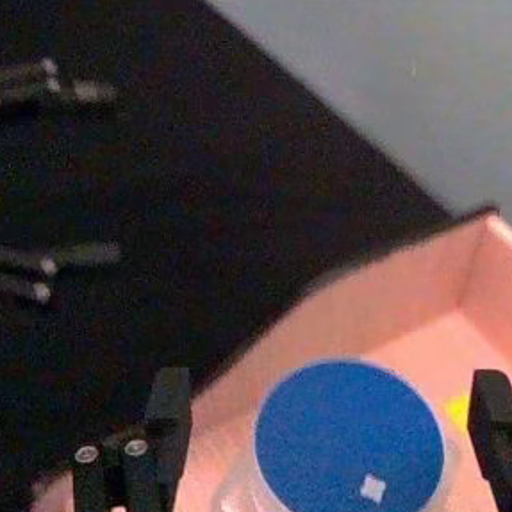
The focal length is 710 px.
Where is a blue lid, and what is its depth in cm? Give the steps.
Location: (348, 439)
Edge pixels: (256, 445), (443, 445)
Size in the image = 443 - 256 = 187 px
Actual size ≈ 5.1 cm
Depth = focal length · actual size / size in the image = 710 · 5.1 / 187 = 19.4 cm
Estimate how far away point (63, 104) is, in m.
0.306
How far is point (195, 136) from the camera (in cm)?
52.9
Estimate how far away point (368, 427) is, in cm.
19.5
